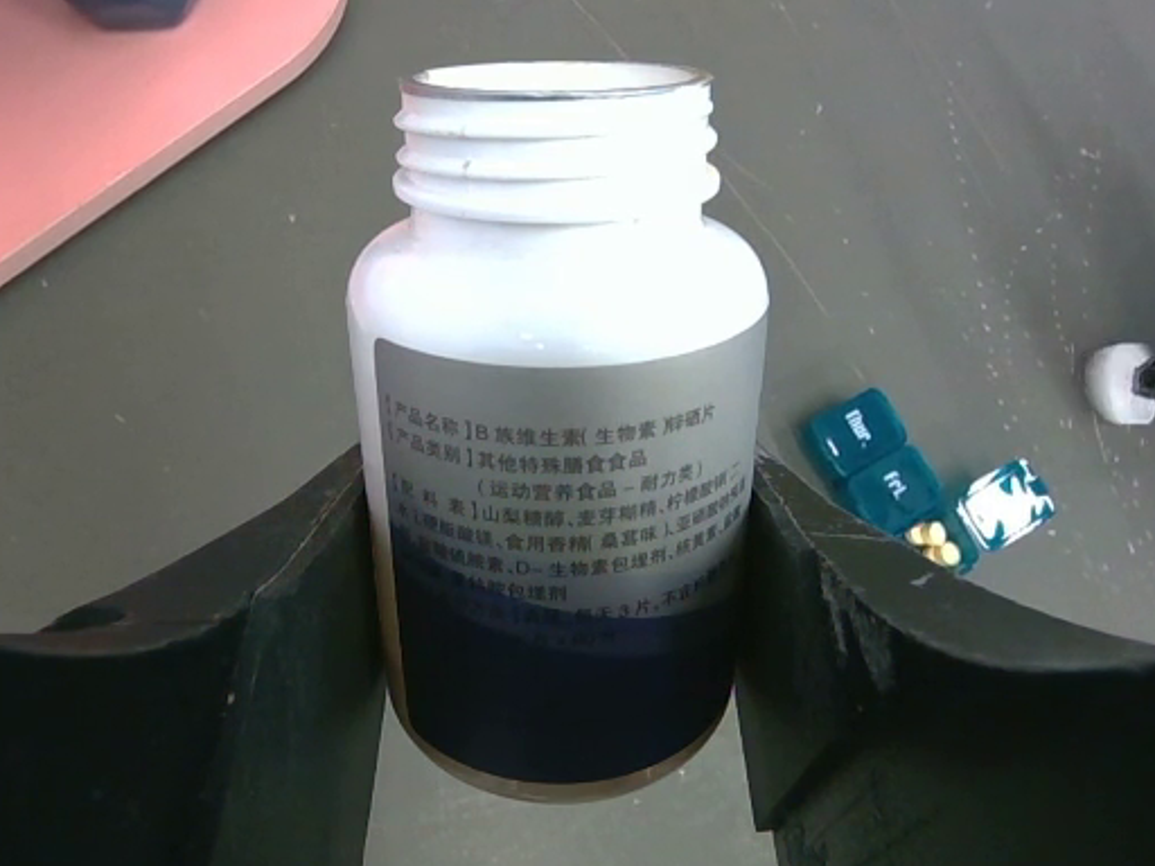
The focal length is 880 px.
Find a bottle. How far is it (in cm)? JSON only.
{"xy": [556, 328], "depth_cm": 9.1}
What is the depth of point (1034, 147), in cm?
48.6
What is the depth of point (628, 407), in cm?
9.3
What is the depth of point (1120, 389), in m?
0.427
